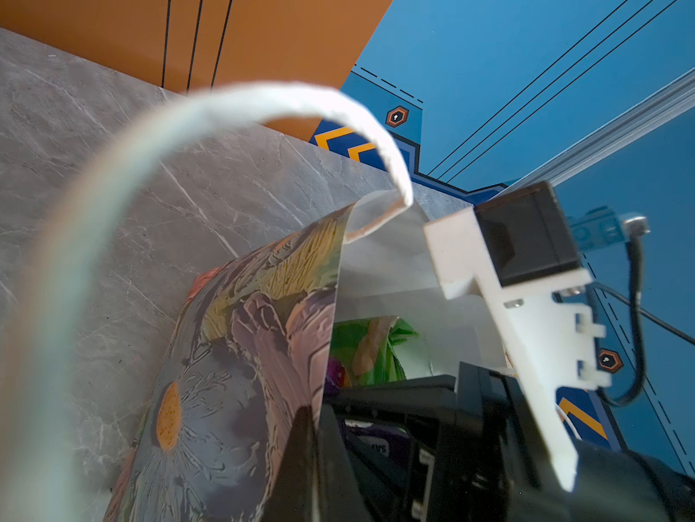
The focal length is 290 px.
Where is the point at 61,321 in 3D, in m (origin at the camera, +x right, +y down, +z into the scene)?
(-0.288, 0.057, 0.263)

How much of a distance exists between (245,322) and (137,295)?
262mm

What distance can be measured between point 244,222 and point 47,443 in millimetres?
302

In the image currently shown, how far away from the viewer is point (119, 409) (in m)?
0.265

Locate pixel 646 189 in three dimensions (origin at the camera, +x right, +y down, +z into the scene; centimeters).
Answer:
(60.8, -13.9, 67.2)

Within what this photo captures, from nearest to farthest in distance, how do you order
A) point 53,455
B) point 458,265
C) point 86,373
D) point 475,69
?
point 458,265 < point 53,455 < point 86,373 < point 475,69

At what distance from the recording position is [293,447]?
0.244 feet

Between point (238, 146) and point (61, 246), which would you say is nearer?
point (61, 246)

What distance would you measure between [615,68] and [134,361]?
0.880 m

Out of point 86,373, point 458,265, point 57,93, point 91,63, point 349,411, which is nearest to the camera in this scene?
point 458,265

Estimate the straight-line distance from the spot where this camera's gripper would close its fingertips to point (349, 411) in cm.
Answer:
4.9

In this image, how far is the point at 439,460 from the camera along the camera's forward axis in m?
0.114

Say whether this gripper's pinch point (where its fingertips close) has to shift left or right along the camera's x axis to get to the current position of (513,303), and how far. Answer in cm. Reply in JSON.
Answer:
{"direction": "right", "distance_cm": 7.0}

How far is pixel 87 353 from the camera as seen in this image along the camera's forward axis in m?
0.266

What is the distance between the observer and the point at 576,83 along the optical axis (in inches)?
23.56

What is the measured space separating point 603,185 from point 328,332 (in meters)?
0.876

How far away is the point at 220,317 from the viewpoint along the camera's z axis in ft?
0.494

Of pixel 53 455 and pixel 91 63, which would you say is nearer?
pixel 53 455

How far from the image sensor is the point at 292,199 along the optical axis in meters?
0.498

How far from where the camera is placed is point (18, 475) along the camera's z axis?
0.213 m

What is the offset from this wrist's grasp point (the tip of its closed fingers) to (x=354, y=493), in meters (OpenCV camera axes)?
(0.013, -0.003, -0.031)

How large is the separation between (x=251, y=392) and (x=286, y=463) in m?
0.052

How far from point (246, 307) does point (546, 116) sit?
0.760m

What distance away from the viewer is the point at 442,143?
2.229 ft

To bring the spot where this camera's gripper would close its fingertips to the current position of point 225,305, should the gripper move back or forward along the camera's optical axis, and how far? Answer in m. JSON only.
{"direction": "forward", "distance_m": 0.058}

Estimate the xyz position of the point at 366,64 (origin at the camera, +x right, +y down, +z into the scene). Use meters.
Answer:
(0.029, -0.308, 0.490)

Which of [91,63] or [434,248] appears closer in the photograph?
[434,248]
